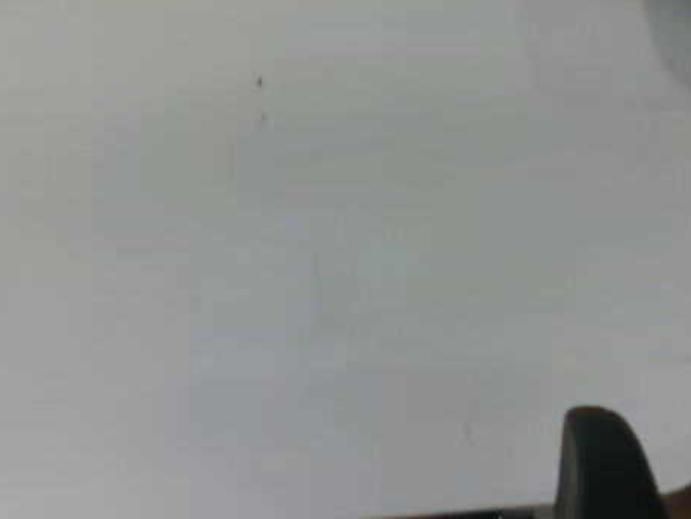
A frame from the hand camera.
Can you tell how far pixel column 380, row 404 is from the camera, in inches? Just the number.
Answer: 17.7
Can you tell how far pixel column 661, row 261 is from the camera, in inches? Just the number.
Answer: 17.8
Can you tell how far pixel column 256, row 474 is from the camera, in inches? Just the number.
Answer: 17.7
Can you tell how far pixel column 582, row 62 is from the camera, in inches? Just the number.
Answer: 19.0
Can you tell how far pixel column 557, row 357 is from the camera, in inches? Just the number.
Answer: 17.5
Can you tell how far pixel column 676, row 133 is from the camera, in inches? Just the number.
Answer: 18.4
